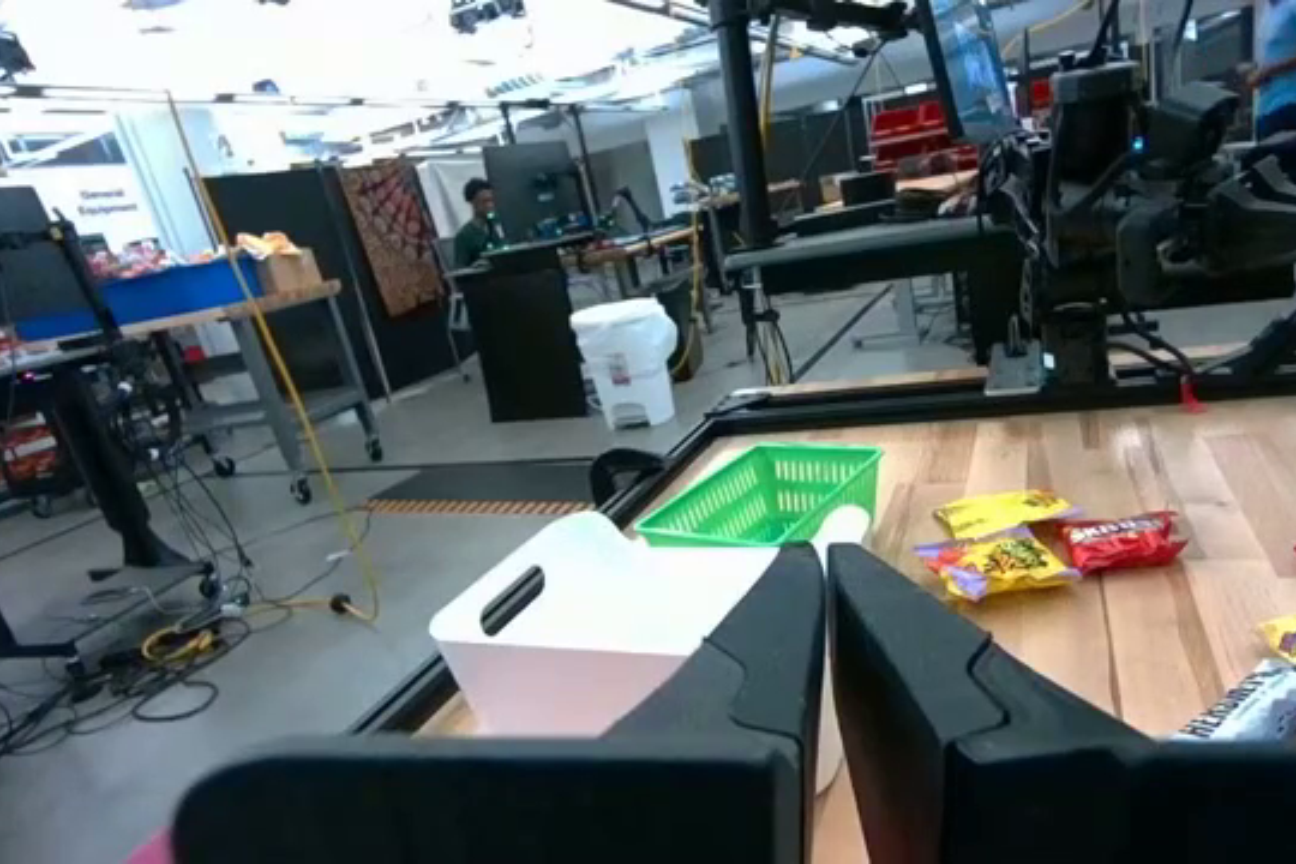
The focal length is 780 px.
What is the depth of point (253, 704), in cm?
226.7
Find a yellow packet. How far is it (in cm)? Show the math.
Position in the image: (982, 514)
Endpoints: (944, 524), (1064, 500)
Apparent size = sqrt((1064 - 944)^2 + (524 - 500)^2) = 122 px
Actual size ≈ 8.0 cm
Depth = focal length * actual size / apparent size = 780 * 8.0 / 122 = 51.1 cm
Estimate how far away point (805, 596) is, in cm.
8.7
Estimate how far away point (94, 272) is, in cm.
275.8
